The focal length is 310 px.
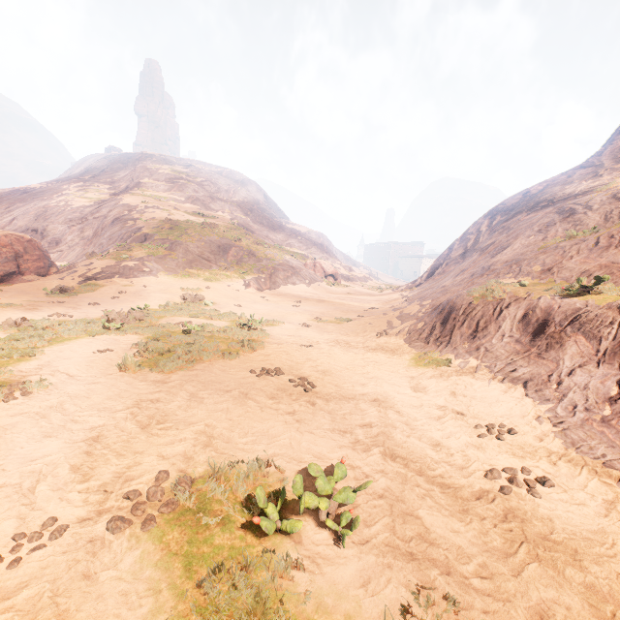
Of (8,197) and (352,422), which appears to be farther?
(8,197)

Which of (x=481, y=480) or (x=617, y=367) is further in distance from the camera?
(x=617, y=367)

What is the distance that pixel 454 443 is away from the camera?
5047 mm

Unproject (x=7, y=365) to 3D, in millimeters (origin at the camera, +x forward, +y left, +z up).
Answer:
(6754, 6596, -1214)

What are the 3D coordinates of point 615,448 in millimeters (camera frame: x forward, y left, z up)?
(4453, -4391, -1983)

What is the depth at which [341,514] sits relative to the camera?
3.25 meters

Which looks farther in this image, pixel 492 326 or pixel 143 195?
pixel 143 195

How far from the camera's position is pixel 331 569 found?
9.21 ft

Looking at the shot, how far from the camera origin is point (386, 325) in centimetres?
1285

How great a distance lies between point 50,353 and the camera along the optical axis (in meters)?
8.00

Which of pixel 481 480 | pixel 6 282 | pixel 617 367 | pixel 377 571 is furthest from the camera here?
pixel 6 282

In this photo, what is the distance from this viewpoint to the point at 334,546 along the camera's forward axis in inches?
119

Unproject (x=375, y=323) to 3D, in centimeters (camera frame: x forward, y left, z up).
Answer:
(1384, -292, -58)

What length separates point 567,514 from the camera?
3.64m

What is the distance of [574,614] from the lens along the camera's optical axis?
2.58 metres

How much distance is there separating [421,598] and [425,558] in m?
0.43

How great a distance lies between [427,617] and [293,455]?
2364 millimetres

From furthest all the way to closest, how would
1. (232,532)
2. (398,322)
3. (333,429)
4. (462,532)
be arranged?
(398,322), (333,429), (462,532), (232,532)

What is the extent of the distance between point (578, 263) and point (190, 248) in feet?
86.4

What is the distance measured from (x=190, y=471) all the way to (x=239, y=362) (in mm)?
4440

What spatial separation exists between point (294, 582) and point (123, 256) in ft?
83.7

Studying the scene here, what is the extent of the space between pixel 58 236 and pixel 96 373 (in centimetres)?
4040

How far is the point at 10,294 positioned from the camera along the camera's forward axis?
16.1 meters
